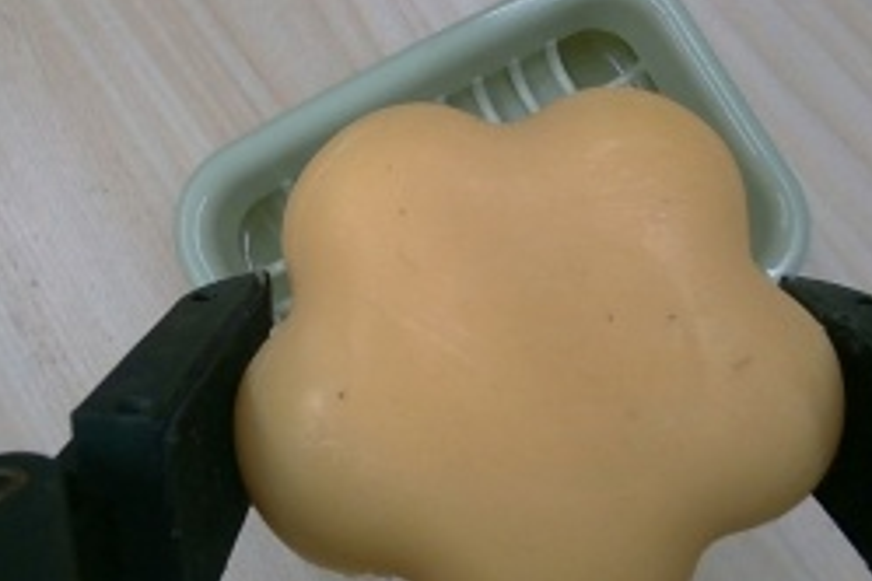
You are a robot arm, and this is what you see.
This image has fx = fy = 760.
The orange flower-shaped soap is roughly 5.8cm across.
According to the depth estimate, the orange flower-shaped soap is 7.1cm from the camera.
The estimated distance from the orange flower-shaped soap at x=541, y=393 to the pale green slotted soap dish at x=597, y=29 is 13.0cm.
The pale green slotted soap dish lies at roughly 17.9cm from the camera.
